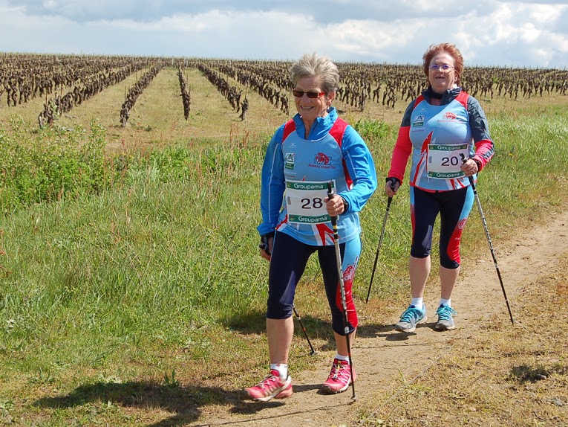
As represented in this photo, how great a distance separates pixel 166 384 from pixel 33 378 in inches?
33.9

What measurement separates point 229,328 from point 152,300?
0.73m

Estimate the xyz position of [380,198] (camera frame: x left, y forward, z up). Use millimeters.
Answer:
(-1404, 9431, 221)

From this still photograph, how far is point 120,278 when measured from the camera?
19.1ft

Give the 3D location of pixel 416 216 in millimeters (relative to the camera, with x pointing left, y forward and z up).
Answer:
(-1066, 5227, -27)

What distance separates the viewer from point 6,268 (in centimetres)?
587

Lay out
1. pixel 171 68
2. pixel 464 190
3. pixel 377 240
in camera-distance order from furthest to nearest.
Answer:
pixel 171 68 → pixel 377 240 → pixel 464 190

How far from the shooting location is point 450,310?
215 inches

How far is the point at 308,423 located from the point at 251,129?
21.2m

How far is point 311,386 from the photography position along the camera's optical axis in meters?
4.34

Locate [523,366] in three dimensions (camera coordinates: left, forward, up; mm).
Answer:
(-1604, 4327, -1021)

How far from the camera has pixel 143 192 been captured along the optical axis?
840 cm

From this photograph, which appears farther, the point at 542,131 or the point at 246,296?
the point at 542,131

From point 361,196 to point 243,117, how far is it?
25.9 metres

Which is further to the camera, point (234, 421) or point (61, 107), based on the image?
point (61, 107)

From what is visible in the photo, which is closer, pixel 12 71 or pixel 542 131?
pixel 542 131

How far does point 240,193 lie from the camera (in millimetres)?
9148

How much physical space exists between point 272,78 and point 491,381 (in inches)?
2011

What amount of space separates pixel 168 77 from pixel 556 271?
2088 inches

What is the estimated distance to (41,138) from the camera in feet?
36.4

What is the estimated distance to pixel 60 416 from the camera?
383 cm

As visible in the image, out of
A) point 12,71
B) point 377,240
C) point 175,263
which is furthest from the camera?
point 12,71

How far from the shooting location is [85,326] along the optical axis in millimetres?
5158
